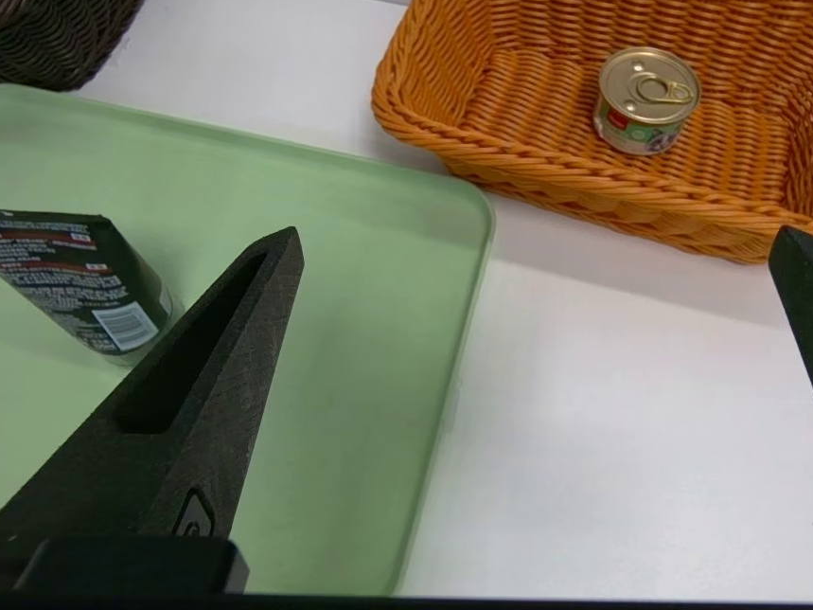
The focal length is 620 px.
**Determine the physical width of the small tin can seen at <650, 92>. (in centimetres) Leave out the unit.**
6.0

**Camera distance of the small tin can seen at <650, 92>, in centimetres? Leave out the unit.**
40.3

